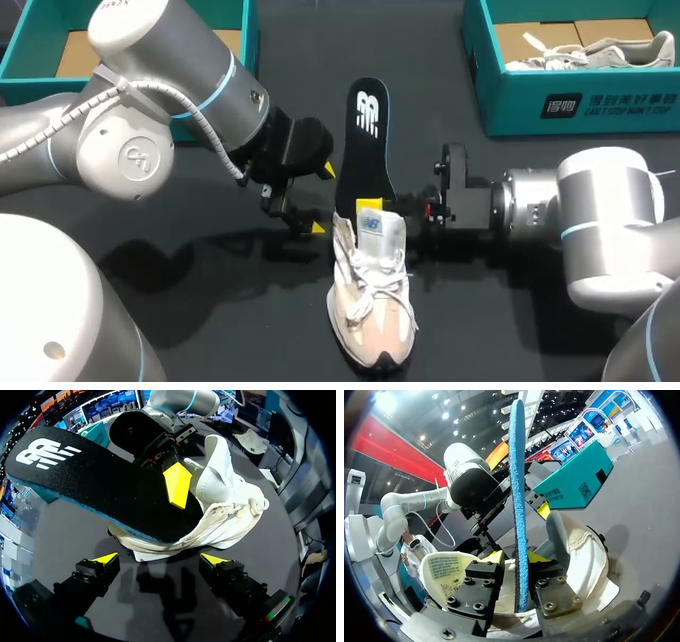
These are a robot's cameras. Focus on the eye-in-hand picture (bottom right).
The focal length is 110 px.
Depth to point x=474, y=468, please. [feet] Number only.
0.5
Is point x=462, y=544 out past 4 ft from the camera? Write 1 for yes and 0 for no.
1
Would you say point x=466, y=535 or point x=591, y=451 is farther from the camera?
point x=466, y=535
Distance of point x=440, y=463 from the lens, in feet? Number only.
15.1
